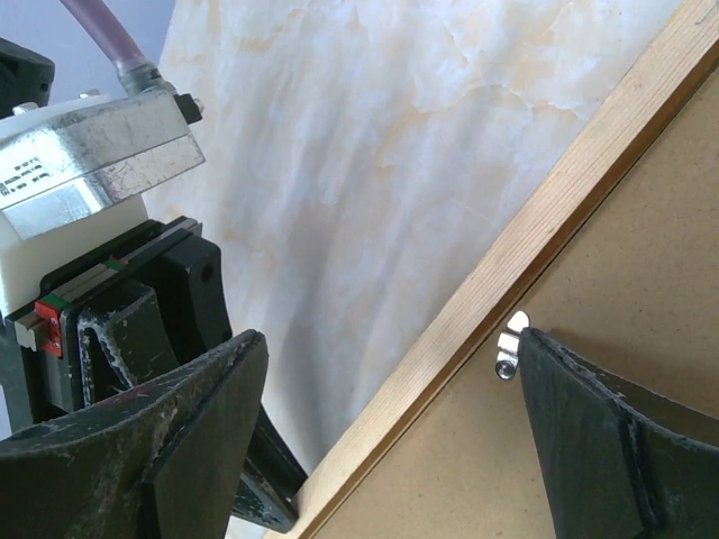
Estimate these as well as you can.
1. How far does the small metal clip seen at (x=510, y=343) sit from the surface at (x=616, y=134)? Report lengths in millimeters.
69
2. Determine the additional camera distance of the small metal clip seen at (x=510, y=343) over the surface at (x=616, y=134). Report lengths in millimeters.
23
3. Using depth, how far is the surface at (x=599, y=74) from the surface at (x=448, y=357)? Report lengths in millimeters.
105
